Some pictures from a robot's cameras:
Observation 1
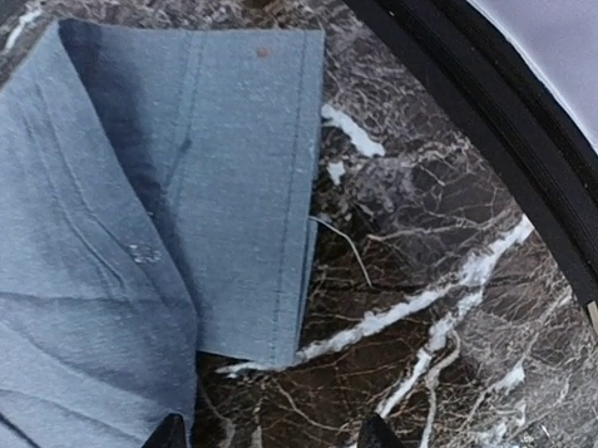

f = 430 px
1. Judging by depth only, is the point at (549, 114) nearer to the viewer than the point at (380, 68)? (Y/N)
N
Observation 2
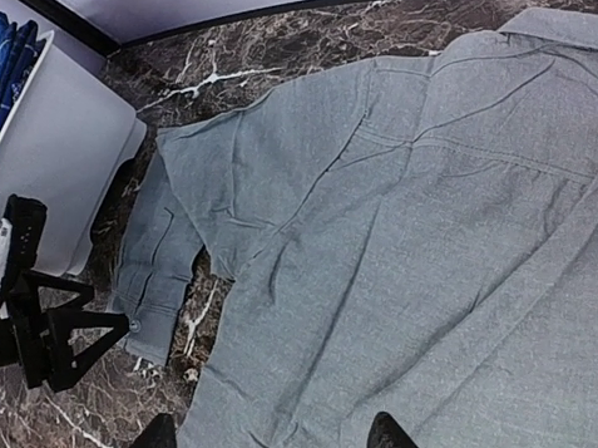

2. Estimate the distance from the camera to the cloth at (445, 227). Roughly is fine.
256mm
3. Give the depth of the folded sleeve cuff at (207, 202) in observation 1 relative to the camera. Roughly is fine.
142mm
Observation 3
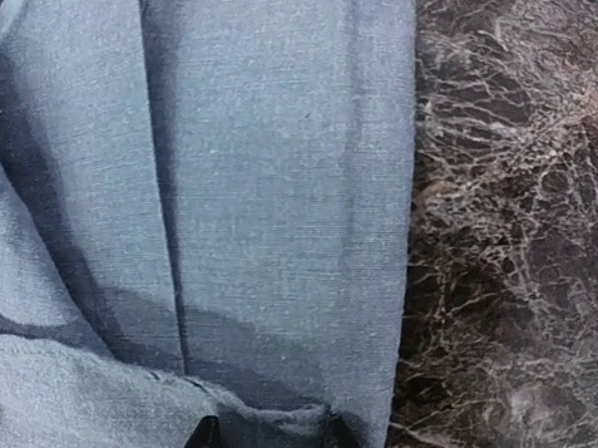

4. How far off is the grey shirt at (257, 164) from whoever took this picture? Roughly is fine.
101mm
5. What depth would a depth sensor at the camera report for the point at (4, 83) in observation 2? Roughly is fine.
334mm
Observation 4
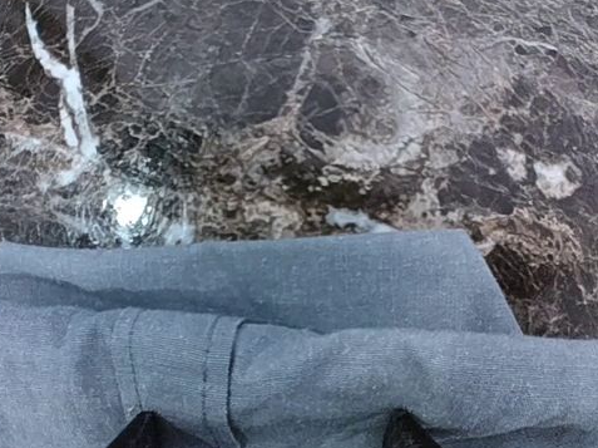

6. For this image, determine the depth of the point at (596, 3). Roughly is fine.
118mm
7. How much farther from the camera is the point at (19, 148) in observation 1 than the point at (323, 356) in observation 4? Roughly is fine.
37mm
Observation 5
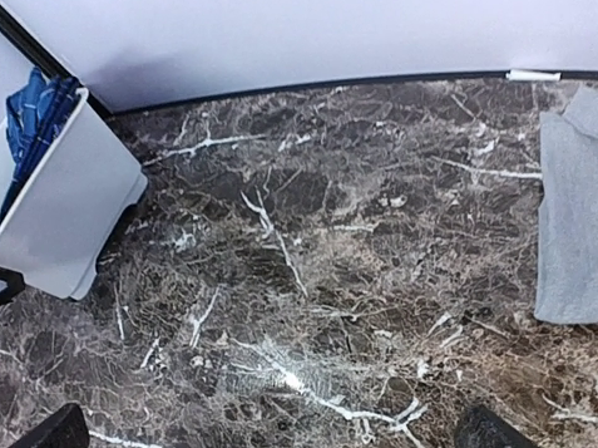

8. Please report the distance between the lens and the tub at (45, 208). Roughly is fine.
463mm
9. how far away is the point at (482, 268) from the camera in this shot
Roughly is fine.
343mm
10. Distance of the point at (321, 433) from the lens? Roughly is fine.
328mm
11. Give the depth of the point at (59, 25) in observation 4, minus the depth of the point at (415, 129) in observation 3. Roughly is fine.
24mm
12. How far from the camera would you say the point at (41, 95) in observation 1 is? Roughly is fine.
126mm
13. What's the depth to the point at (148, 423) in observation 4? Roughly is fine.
85mm
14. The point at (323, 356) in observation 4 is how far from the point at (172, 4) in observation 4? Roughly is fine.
115mm
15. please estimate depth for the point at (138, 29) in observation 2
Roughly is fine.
637mm
